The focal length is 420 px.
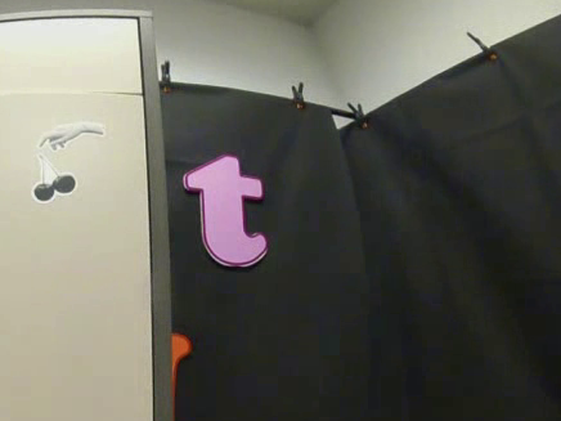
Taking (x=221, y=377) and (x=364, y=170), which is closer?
(x=221, y=377)

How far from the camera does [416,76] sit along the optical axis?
1.605 m

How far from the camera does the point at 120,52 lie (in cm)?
41.7

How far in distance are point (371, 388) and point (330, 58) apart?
1.871m

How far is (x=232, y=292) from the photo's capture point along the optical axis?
2.780 ft

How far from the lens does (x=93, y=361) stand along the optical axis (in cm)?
27.7

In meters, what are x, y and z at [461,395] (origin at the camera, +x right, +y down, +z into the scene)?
(0.414, 0.375, 0.731)

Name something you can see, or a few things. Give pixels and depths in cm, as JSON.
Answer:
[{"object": "shoe cabinet", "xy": [10, 355], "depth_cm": 24.6}]

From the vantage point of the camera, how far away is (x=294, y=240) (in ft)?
3.159

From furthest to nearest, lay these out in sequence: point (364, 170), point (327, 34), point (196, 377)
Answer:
point (327, 34)
point (364, 170)
point (196, 377)

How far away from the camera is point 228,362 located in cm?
78.7

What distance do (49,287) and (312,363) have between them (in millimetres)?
708

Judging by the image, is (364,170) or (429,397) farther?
(364,170)

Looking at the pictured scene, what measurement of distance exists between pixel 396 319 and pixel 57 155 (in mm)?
845

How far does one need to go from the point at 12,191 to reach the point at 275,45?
79.03 inches

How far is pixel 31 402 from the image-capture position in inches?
9.45

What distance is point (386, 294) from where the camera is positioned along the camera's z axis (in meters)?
0.988

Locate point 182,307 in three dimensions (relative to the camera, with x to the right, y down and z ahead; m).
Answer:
(-0.196, 0.220, 0.792)
